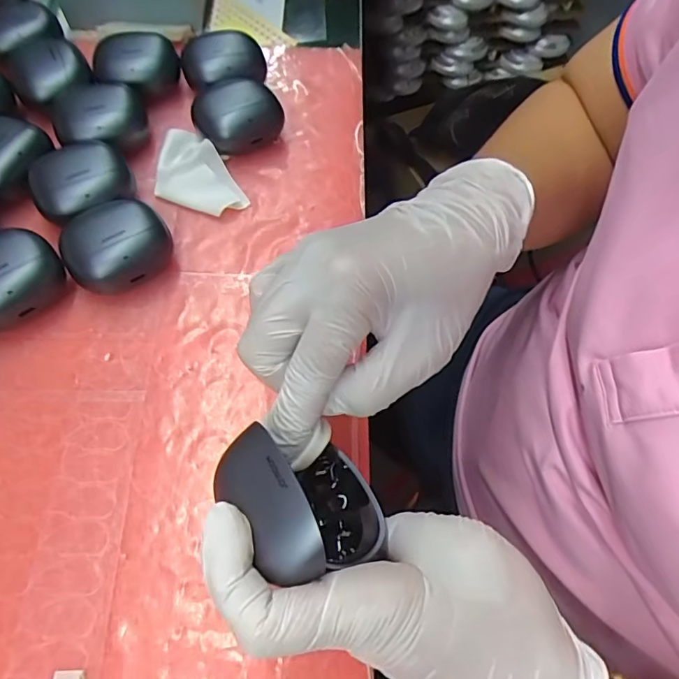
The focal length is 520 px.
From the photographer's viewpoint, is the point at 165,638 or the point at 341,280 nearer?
the point at 341,280

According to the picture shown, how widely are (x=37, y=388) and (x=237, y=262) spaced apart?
130mm

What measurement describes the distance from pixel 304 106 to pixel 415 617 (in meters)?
0.342

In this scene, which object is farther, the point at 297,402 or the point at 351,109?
the point at 351,109

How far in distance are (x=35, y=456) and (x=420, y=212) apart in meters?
0.221

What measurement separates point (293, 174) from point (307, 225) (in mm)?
42

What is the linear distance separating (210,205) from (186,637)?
24.1 cm

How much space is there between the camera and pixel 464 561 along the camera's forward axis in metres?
0.174

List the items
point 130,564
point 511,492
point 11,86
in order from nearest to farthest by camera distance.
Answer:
point 130,564 → point 511,492 → point 11,86

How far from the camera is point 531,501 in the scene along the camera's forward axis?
0.991 ft

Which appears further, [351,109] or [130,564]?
[351,109]

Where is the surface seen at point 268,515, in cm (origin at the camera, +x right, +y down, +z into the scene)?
(-2.4, 5.9, 17.3)

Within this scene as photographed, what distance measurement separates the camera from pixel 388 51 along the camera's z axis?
3.634 ft

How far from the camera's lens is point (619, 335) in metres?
0.229

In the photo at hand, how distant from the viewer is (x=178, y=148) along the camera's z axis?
1.129ft

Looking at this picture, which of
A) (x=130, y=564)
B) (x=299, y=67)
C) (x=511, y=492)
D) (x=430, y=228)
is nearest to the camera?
(x=430, y=228)

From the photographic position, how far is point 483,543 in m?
0.181

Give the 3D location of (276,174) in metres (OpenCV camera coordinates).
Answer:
(-0.042, -0.111, 0.352)

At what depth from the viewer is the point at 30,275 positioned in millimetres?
276

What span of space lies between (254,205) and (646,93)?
0.725 feet

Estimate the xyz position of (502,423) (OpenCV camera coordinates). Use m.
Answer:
(0.103, 0.053, 0.328)

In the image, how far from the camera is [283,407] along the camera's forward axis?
19.8cm

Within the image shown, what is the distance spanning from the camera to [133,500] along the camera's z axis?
25.2 centimetres
